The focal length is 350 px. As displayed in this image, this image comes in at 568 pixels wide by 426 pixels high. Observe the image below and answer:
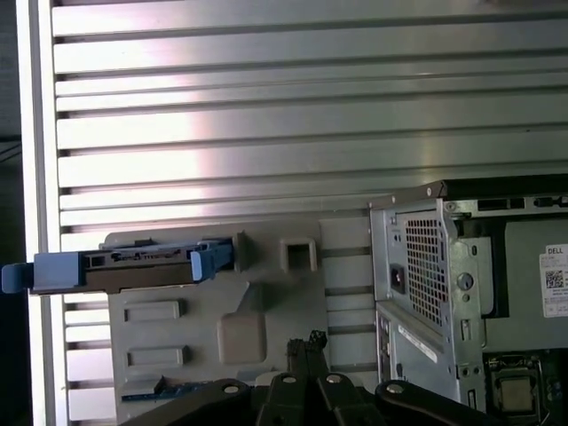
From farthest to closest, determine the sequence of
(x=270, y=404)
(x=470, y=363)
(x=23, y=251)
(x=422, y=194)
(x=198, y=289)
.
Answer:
(x=23, y=251) → (x=198, y=289) → (x=422, y=194) → (x=470, y=363) → (x=270, y=404)

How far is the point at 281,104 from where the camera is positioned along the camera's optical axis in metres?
0.364

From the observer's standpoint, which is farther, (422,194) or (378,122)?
(378,122)

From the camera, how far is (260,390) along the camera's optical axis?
0.365ft

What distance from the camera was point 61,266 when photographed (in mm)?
201

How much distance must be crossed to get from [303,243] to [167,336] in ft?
0.548

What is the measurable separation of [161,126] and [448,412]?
1.152 ft

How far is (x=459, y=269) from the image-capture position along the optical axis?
191 millimetres

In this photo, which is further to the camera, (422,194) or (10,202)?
(10,202)

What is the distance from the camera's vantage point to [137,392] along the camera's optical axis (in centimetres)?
32.5

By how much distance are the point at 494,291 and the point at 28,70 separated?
1.513 feet

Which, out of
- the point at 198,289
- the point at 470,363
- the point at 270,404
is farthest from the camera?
the point at 198,289

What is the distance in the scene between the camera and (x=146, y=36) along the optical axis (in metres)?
0.364

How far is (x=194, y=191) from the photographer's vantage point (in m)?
0.362

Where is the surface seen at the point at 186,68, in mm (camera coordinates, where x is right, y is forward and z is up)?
(-101, 364, 154)

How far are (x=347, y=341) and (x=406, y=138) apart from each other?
21.8 cm

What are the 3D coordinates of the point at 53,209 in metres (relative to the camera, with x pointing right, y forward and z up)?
(-0.238, 0.359, 0.008)

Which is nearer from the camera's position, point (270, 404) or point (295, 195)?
point (270, 404)

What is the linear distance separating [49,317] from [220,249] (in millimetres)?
230

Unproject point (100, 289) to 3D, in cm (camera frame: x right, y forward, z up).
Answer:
(-10.8, 20.5, -4.3)

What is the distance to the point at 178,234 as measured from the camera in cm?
35.3

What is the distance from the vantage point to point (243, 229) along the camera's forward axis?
1.169 ft

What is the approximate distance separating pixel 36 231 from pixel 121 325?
131 millimetres
